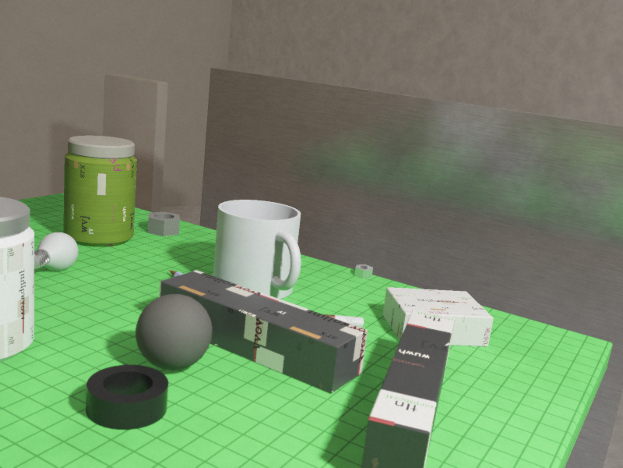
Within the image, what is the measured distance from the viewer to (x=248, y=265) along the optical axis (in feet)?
2.176

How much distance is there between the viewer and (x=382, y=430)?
393 millimetres

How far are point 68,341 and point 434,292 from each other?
1.106ft

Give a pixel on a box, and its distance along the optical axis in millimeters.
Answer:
(410,395), 426 millimeters

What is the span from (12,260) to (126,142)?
1.086 feet

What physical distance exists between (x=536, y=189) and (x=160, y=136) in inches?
57.30

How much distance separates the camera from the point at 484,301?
1.054 meters

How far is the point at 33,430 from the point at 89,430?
3.3cm

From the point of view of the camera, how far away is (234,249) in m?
0.663

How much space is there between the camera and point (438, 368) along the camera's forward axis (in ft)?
1.535

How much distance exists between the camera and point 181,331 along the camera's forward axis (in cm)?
48.9

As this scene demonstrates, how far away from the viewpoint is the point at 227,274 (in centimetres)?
67.3

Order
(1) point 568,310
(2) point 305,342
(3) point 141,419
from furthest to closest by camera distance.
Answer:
(1) point 568,310 > (2) point 305,342 > (3) point 141,419

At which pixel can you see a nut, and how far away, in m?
(163, 224), 0.844 m

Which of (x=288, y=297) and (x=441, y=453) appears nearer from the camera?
(x=441, y=453)

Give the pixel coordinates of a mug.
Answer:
[258, 246]

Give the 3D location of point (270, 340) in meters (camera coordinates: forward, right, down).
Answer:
(0.531, -0.032, 0.083)

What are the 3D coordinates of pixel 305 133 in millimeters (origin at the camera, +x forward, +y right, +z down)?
(1165, -10, -171)

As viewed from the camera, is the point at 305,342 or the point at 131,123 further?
the point at 131,123

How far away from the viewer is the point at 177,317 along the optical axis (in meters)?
0.491
